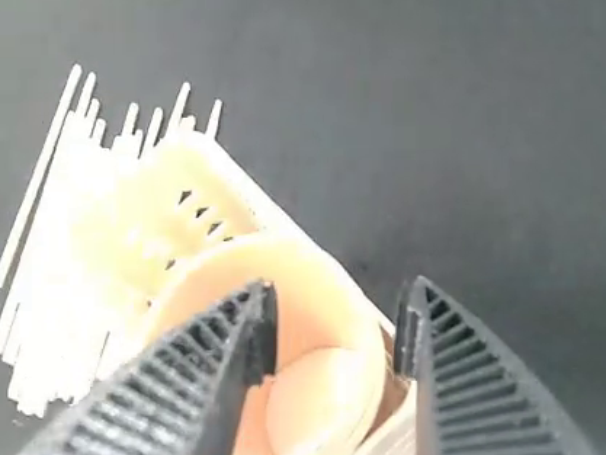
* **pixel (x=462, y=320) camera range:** 117 millimetres
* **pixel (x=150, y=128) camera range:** 482 millimetres
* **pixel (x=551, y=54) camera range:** 398 millimetres
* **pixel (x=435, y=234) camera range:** 380 millimetres
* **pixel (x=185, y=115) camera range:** 476 millimetres
